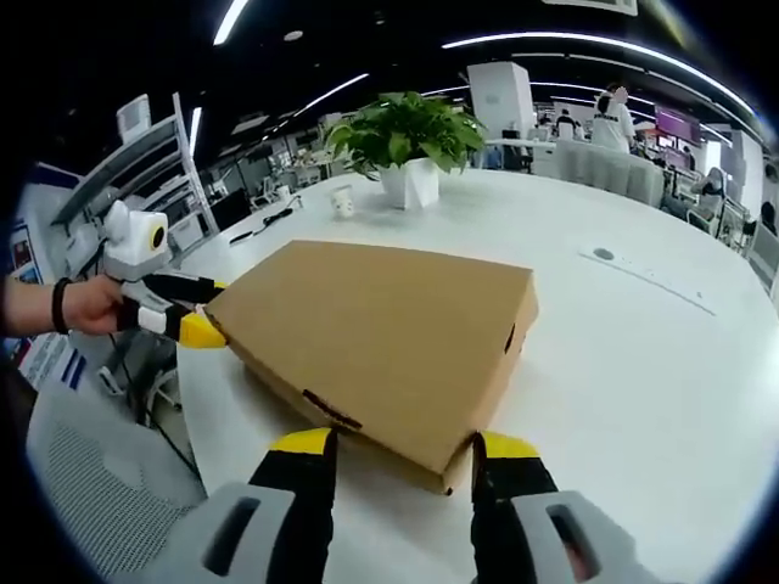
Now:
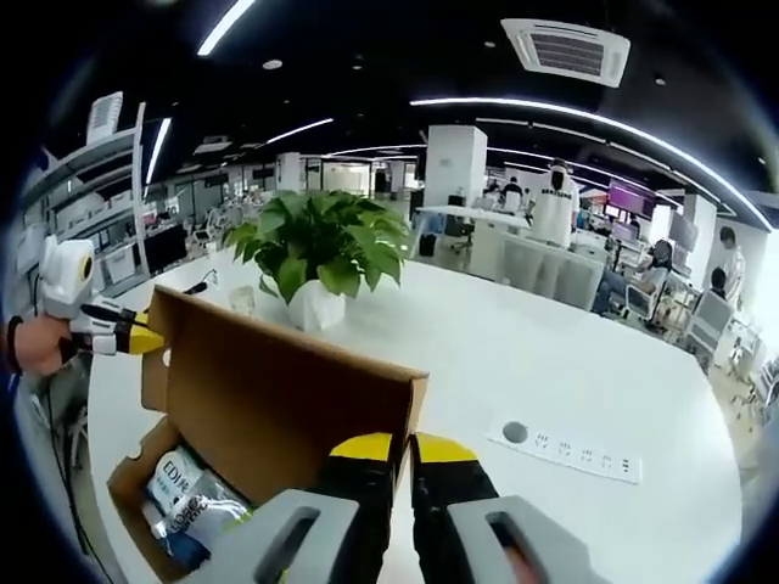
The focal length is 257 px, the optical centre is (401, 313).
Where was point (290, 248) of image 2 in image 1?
[393, 133]
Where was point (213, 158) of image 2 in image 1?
[253, 134]
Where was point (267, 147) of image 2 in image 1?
[306, 113]
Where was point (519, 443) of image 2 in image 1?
[607, 259]
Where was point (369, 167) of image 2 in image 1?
hidden
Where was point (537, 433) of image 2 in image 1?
[623, 258]
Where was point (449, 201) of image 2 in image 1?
[503, 135]
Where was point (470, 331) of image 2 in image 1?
[550, 203]
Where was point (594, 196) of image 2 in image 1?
[646, 129]
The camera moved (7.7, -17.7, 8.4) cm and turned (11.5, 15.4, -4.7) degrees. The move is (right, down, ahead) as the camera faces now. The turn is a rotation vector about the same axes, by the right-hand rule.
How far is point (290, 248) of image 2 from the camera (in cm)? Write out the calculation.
In image 1: (393, 133)
Lens distortion: too large to triangulate
Estimated depth ≈ 41.1 cm
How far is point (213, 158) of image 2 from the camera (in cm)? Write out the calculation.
In image 1: (253, 134)
Lens distortion: too large to triangulate
Estimated depth ≈ 392.2 cm
